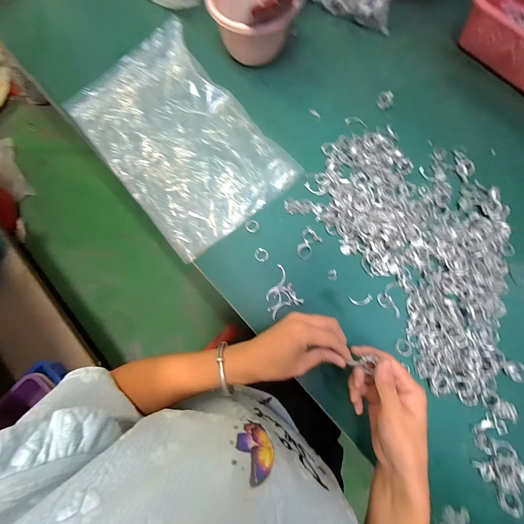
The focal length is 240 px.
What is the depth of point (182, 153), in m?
0.401
